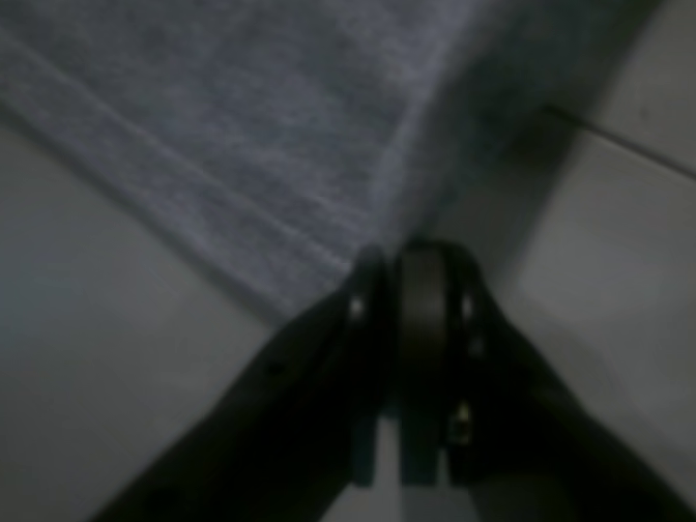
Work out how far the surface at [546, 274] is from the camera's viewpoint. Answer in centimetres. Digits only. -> 10
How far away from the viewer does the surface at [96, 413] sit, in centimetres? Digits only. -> 20
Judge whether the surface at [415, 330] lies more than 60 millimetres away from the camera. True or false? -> true
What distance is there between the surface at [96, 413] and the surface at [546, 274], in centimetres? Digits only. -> 17
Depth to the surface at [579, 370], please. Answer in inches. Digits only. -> 4
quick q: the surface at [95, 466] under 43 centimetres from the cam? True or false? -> true
